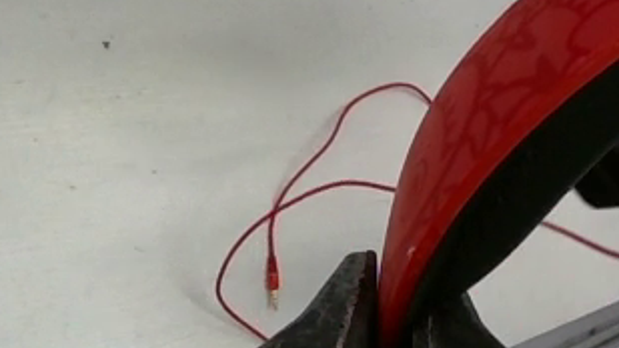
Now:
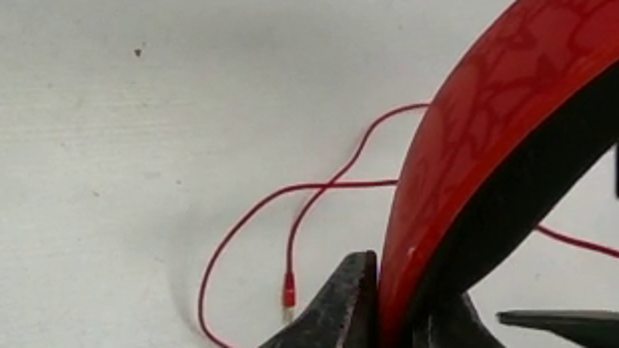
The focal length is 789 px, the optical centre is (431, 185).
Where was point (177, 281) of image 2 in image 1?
[157, 269]
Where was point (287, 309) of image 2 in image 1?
[271, 292]
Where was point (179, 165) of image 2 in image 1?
[154, 154]
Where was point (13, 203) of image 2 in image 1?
out of view
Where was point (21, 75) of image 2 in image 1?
out of view
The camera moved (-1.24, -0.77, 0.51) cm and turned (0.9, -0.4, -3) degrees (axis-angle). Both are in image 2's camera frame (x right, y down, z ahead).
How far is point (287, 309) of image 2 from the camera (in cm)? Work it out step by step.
In image 1: (271, 292)
Lens distortion: small
With the camera's turn undone = (271, 292) rotated by (-0.9, 0.4, 3) degrees = (271, 296)
Shift in x = 271 - 287 = -16 px
Pixels from centre = 271 - 431 = -160 px
Depth = (focal length × move right - pixels from centre × move ahead) / shift = (789 × (-1.24) - (-160) × 0.51) / (-16) = (-978.36 - (-81.6)) / (-16) = -896.76 / (-16) = 56.0 cm
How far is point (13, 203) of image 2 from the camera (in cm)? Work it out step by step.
In image 1: out of view, so can't triangulate
Estimated depth ≈ 43.6 cm
